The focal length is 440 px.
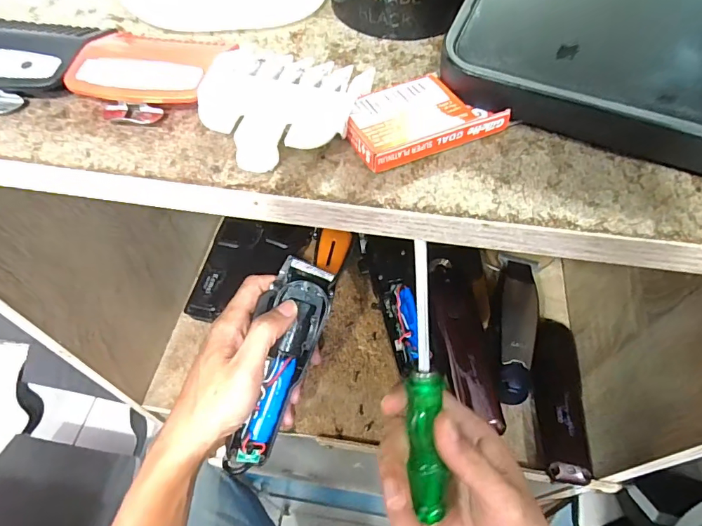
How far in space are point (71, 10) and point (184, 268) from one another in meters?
0.268

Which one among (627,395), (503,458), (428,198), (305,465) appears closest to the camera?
(428,198)

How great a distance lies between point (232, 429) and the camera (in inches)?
12.76

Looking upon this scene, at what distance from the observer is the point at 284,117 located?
0.133 meters

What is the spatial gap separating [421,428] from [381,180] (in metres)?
0.184

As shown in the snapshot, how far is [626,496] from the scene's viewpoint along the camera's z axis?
3.481ft

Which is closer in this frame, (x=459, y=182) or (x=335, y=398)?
(x=459, y=182)

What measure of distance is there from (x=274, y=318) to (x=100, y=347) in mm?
125

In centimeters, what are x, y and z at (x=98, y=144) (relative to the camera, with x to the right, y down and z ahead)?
(-8.0, -3.7, 14.0)

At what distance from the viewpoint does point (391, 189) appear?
13.0cm

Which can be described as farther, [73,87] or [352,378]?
[352,378]

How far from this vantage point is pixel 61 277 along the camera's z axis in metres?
0.271

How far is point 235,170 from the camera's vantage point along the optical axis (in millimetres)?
134

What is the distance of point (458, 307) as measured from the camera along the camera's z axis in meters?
0.396

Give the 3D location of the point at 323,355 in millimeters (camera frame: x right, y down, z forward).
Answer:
(-26, 86, 411)

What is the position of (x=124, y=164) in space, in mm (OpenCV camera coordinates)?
(-69, -30, 135)

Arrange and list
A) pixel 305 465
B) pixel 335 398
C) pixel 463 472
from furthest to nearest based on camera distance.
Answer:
pixel 305 465, pixel 335 398, pixel 463 472

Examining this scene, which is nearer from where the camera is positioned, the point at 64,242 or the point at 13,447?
the point at 64,242

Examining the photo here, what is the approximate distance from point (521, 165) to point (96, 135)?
5.31 inches

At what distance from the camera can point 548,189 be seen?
0.130 m

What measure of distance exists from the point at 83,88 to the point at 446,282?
318mm

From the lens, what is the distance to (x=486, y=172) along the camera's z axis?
134 millimetres

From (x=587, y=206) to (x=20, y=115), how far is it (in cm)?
18.1
